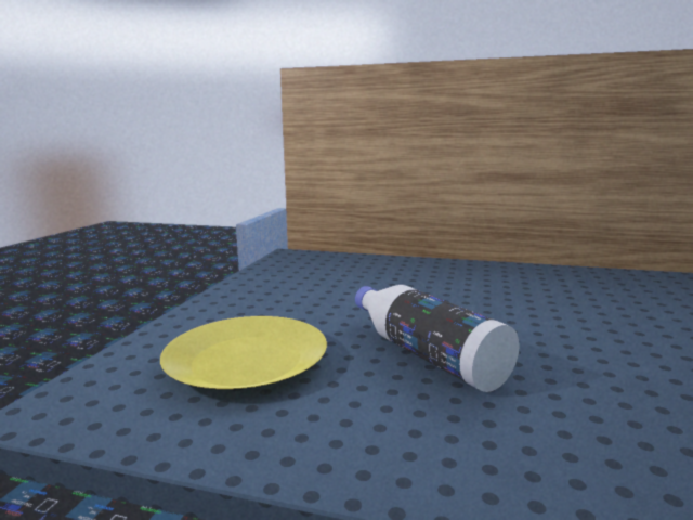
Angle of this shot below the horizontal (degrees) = 15
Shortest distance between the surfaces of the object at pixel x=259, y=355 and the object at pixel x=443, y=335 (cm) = 6.2
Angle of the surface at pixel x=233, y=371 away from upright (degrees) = 90
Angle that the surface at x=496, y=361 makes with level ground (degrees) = 90
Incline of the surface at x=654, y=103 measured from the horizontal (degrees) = 90
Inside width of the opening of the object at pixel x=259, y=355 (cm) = 17.5
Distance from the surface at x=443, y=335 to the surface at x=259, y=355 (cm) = 20.6
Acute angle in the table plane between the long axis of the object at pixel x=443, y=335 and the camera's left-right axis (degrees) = 56
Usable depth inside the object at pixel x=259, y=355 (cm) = 1.5
